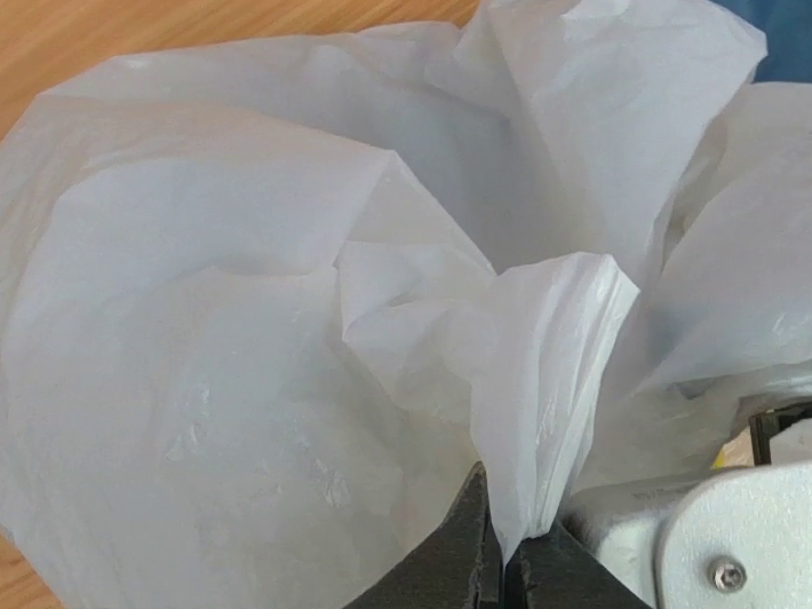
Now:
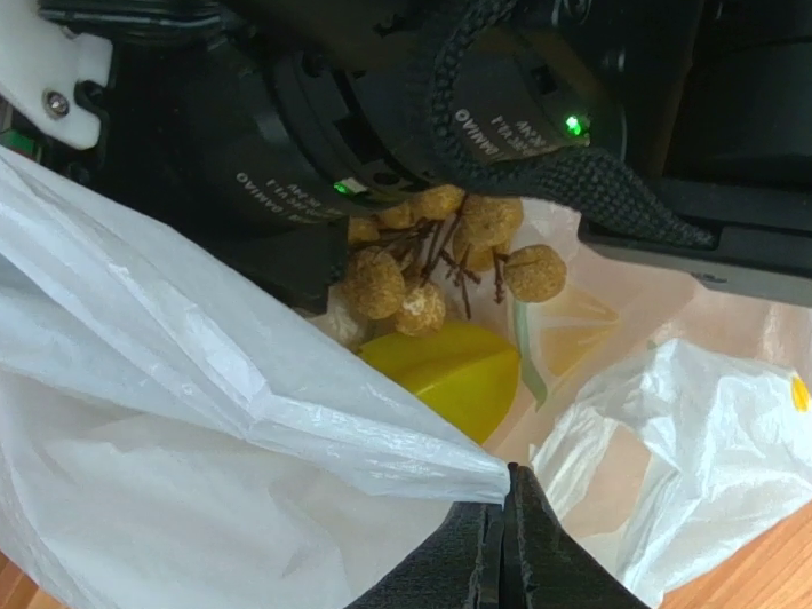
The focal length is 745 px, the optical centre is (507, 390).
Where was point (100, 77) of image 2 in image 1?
moved
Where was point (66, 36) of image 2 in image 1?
moved
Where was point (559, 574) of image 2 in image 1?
on the gripper
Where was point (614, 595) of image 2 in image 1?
on the gripper
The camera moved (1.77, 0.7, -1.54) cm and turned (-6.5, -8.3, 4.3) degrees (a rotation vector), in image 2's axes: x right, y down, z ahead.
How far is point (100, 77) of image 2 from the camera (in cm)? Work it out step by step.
Match in image 1: it moved, so can't triangulate
Depth ~ 15.6 cm
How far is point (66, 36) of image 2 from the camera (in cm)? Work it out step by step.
Match in image 1: it moved, so can't triangulate
Depth ~ 14.8 cm
